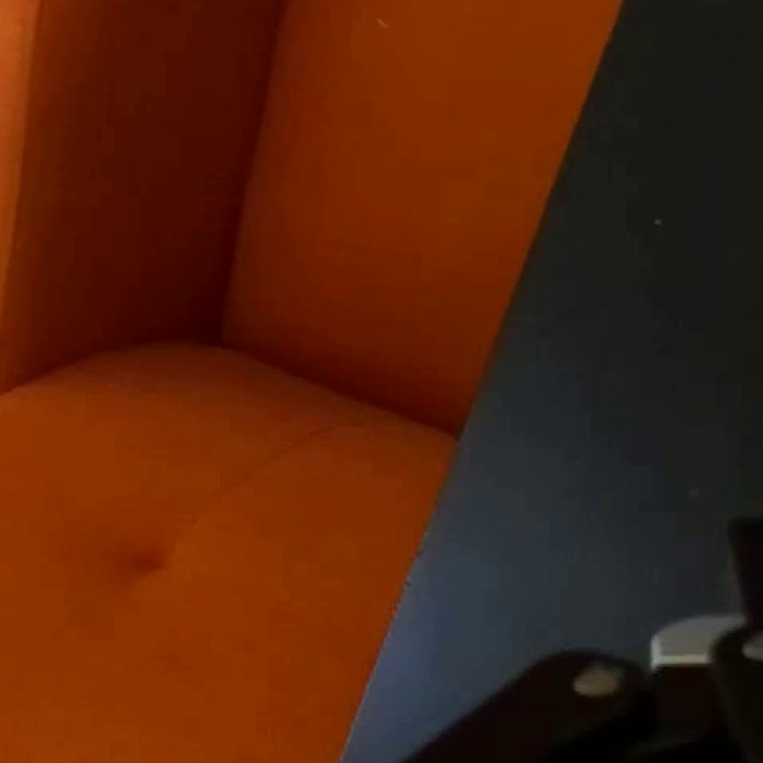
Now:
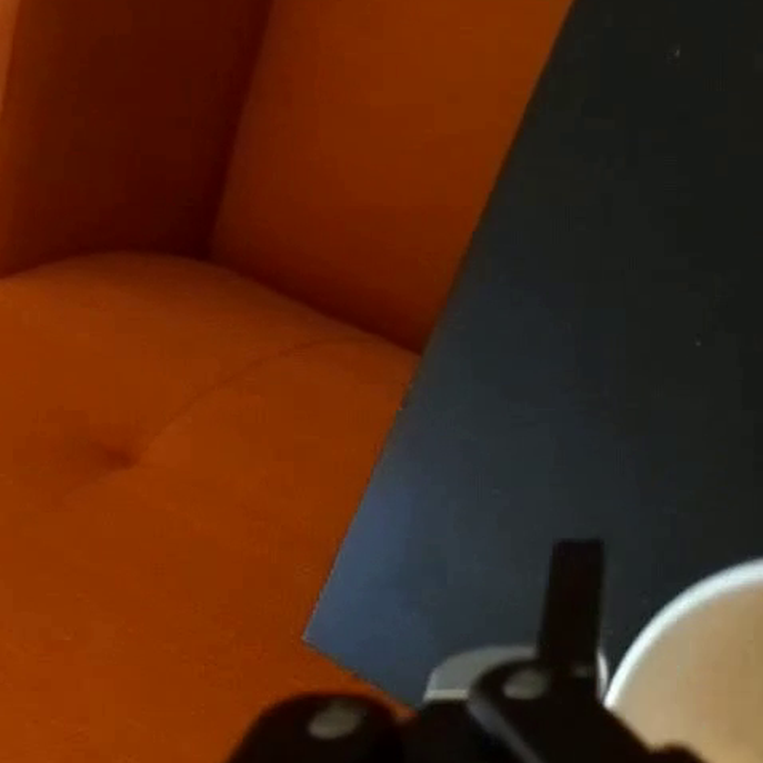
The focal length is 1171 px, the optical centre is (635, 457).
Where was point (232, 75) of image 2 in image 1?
[233, 167]
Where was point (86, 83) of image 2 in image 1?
[94, 192]
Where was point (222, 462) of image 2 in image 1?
[245, 561]
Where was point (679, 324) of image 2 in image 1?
[675, 474]
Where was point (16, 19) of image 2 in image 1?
[24, 139]
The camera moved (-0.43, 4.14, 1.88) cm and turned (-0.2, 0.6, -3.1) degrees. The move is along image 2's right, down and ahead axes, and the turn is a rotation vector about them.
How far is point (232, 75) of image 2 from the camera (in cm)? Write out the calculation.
Match in image 1: (233, 167)
Lens distortion: small
Without the rotation = (233, 167) rotated by (0.2, -0.6, 3.1) degrees = (235, 140)
Parallax in y = 140 − 75 = 65 px
Pixels from centre = 140 − 457 = -317 px
Depth = (focal length × move down − pixels from centre × move ahead) / parallax = (1171 × 4.14 − (-317) × 1.88) / 65 = (4847.94 − (-595.96)) / 65 = 5443.9 / 65 = 83.8 cm
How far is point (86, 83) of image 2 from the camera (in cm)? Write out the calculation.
Match in image 1: (94, 192)
Lens distortion: small
Without the rotation = (94, 192) rotated by (0.2, -0.6, 3.1) degrees = (94, 157)
Parallax in y = 157 − 83 = 74 px
Pixels from centre = 157 − 457 = -300 px
Depth = (focal length × move down − pixels from centre × move ahead) / parallax = (1171 × 4.14 − (-300) × 1.88) / 74 = (4847.94 − (-564)) / 74 = 5411.94 / 74 = 73.1 cm
